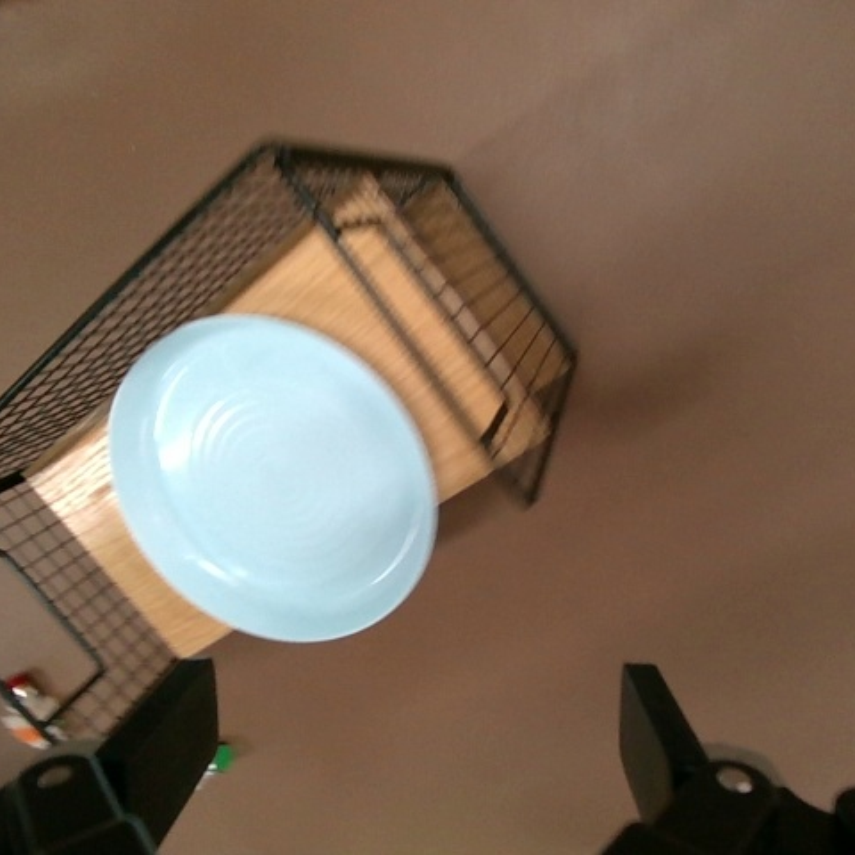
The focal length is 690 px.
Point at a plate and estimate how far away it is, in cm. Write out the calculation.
Location: (275, 481)
Endpoints: (146, 352), (397, 604)
Apparent span = √((397 - 146)² + (604 - 352)²) = 356 px
Physical span ≈ 17.7 cm
Distance from the camera = focal length × physical span / apparent span = 690 × 17.7 / 356 = 34.3 cm
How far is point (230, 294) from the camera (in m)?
0.345
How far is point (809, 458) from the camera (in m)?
0.472
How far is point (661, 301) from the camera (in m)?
0.459
